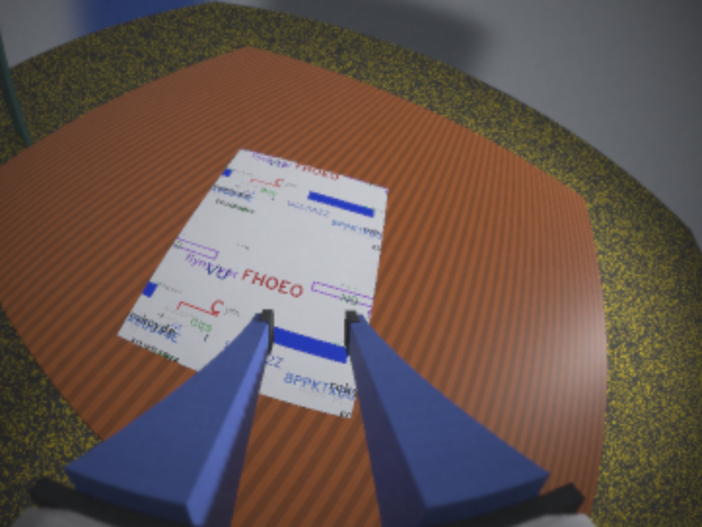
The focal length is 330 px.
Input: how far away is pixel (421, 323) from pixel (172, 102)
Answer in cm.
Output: 52.1
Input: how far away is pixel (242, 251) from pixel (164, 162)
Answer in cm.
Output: 18.5
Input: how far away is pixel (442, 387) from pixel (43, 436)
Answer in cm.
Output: 116.4
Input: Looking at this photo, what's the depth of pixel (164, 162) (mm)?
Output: 369
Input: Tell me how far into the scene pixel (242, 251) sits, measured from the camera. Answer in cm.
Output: 32.0
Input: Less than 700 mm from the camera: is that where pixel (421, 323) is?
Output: yes
